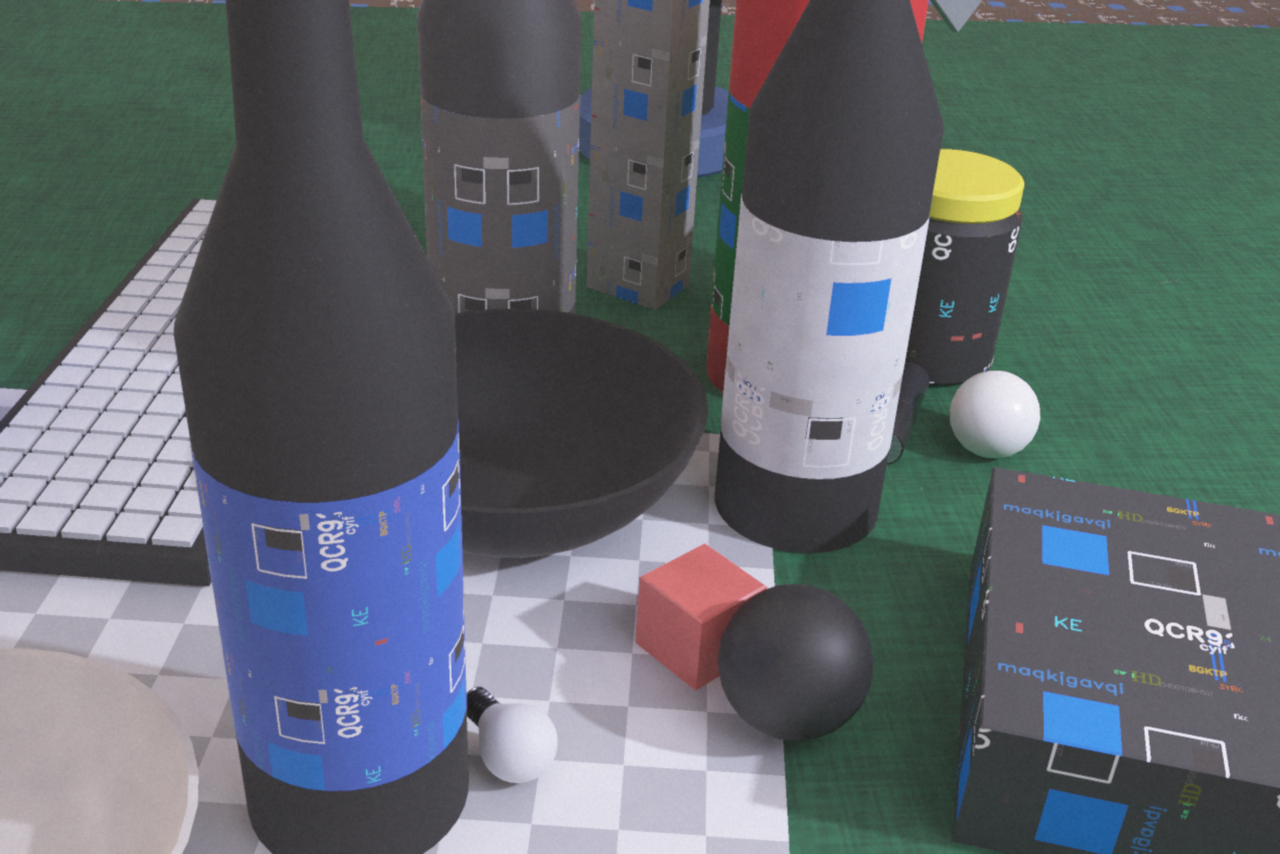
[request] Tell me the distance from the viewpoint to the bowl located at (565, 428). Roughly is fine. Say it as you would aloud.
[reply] Twenty-six inches.
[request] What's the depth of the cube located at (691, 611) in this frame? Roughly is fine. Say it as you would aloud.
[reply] Twenty inches.
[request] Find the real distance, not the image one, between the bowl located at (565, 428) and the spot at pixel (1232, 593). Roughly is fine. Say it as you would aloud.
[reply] Twelve inches.
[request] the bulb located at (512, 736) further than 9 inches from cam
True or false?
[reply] True.
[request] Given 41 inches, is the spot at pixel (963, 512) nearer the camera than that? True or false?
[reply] True.
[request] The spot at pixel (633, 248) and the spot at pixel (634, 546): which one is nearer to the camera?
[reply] The spot at pixel (634, 546).
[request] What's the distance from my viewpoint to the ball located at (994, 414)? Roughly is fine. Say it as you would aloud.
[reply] Twenty-six inches.
